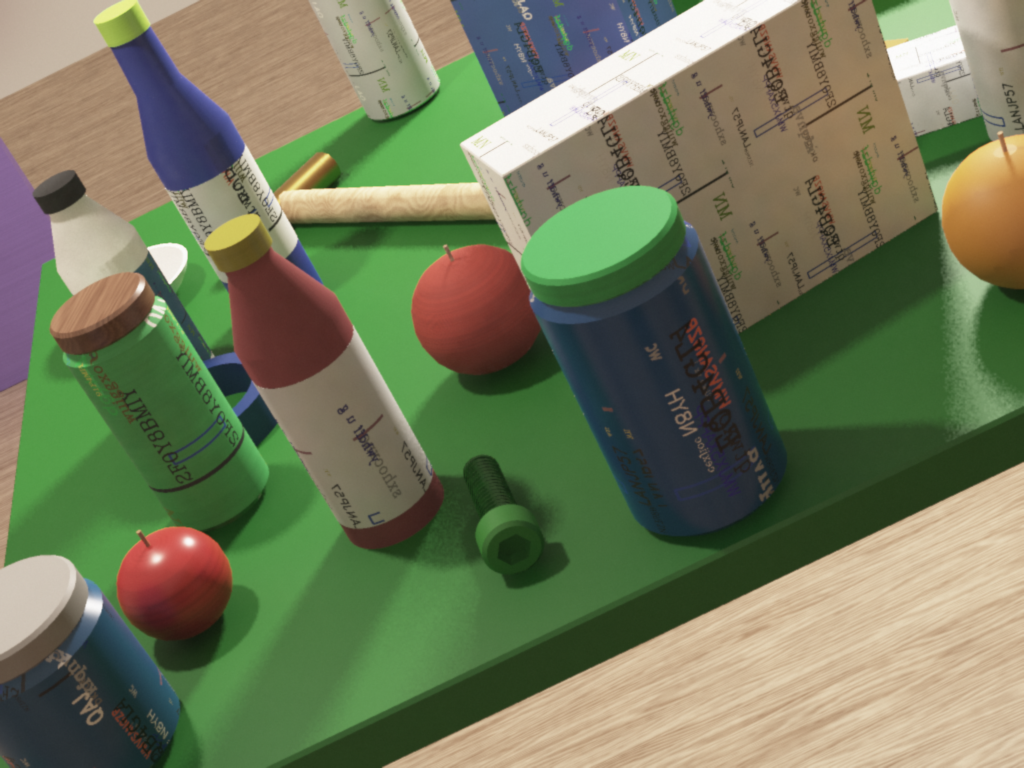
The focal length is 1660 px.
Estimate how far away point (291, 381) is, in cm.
81.4
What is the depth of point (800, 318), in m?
0.884
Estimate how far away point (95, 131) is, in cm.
475.2
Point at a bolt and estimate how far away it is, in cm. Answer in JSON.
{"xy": [501, 520], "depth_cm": 79.4}
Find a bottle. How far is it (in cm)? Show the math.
Pixel: (193, 141)
Opposite edges: (159, 177), (238, 133)
Span in the image = √((238 - 159)² + (177 - 133)²) = 90 px
Physical span ≈ 5.8 cm
Depth = focal length · physical span / span in the image = 1660 · 5.8 / 90 = 107.0 cm
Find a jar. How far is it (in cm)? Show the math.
Pixel: (160, 401)
Opposite edges: (85, 287), (238, 517)
Span in the image = √((238 - 85)² + (517 - 287)²) = 276 px
Physical span ≈ 15.4 cm
Depth = focal length · physical span / span in the image = 1660 · 15.4 / 276 = 92.6 cm
